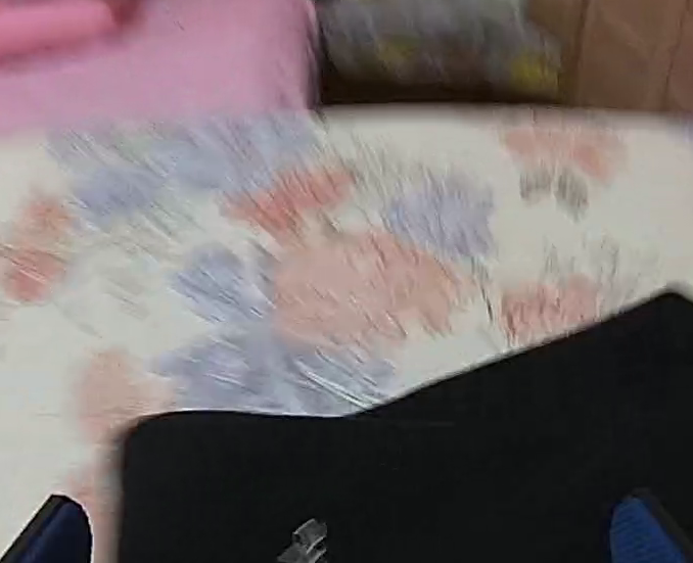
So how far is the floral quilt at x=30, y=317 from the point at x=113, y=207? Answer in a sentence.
In the real scene, the floral quilt at x=30, y=317 and the point at x=113, y=207 are separated by 10.9 centimeters, point to point.
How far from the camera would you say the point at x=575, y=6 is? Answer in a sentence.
As far as I can tell, the point at x=575, y=6 is 132.7 centimeters from the camera.
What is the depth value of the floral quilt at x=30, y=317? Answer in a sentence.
Looking through the camera, the floral quilt at x=30, y=317 is about 34.0 centimeters away.
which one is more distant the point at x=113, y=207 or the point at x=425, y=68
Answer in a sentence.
Comparing the point at x=113, y=207 with the point at x=425, y=68, the object at greater depth is the point at x=425, y=68.
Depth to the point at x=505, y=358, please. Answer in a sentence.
The estimated depth of the point at x=505, y=358 from the camera is 29.4 centimeters.
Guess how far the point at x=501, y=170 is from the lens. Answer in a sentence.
The point at x=501, y=170 has a depth from the camera of 45.6 centimeters.
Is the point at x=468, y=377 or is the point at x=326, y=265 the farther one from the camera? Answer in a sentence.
When the point at x=468, y=377 and the point at x=326, y=265 are compared by camera distance, the farther is the point at x=326, y=265.
